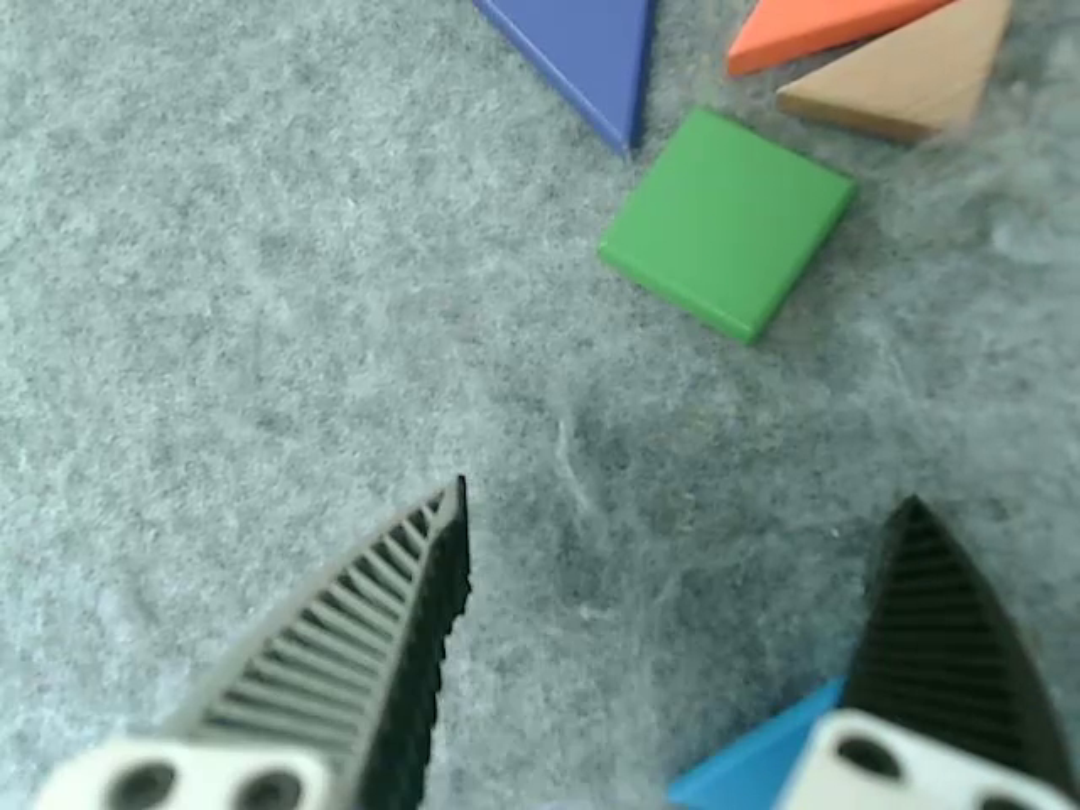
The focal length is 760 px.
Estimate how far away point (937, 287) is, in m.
0.141
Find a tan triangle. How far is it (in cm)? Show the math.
Location: (913, 85)
Opposite edges: (886, 36), (933, 133)
Size in pixels = √((933 − 886)² + (133 − 36)²) = 108 px
Actual size ≈ 2.1 cm
Depth = focal length × actual size ÷ size in pixels = 760 × 2.1 ÷ 108 = 14.8 cm
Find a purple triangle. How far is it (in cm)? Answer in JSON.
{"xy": [586, 43], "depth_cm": 15.7}
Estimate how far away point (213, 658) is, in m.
0.163
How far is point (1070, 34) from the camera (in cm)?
14.3
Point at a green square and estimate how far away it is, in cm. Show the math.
Location: (721, 226)
Opposite edges: (673, 301), (776, 143)
Size in pixels = √((776 − 673)² + (301 − 143)²) = 189 px
Actual size ≈ 3.5 cm
Depth = focal length × actual size ÷ size in pixels = 760 × 3.5 ÷ 189 = 14.1 cm
